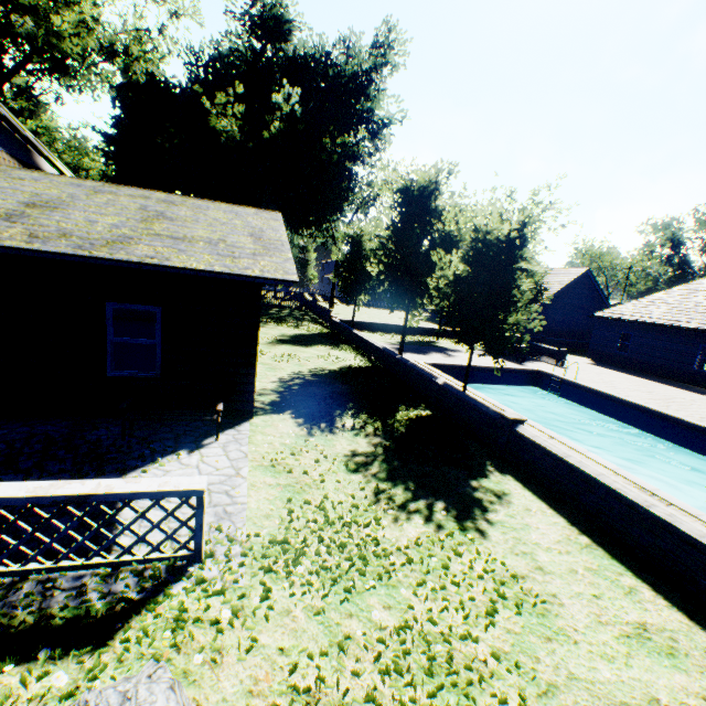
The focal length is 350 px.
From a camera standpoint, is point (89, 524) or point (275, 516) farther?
point (275, 516)

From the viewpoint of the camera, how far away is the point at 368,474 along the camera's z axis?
682cm

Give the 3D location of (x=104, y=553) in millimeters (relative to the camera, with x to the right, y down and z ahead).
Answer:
(-2882, 2320, 4090)

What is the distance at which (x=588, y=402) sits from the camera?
1734 cm

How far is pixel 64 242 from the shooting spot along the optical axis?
6.04m

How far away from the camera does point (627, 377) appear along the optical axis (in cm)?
2150

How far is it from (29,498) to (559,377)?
2108 cm

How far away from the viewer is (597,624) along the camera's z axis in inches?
163

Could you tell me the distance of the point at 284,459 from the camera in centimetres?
698

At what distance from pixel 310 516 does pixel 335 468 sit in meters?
1.55

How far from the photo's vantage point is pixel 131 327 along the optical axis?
18.2 metres

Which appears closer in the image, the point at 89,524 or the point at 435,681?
the point at 435,681

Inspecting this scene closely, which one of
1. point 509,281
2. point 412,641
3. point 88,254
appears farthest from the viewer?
point 509,281

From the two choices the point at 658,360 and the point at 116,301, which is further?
the point at 658,360

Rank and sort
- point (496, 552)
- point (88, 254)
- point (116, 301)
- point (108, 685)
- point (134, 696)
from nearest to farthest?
point (134, 696)
point (108, 685)
point (496, 552)
point (88, 254)
point (116, 301)

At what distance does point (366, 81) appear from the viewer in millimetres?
44219

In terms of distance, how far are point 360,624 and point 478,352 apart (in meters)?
22.3

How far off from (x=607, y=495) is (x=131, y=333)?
18472 millimetres

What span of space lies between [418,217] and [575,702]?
15.1 m

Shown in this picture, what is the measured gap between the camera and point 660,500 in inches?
285

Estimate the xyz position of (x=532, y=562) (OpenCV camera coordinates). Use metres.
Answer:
(2.56, 2.99, 5.04)

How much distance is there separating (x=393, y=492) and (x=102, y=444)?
5581 millimetres

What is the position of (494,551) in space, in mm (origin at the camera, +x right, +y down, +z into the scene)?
(2077, 2901, 5172)
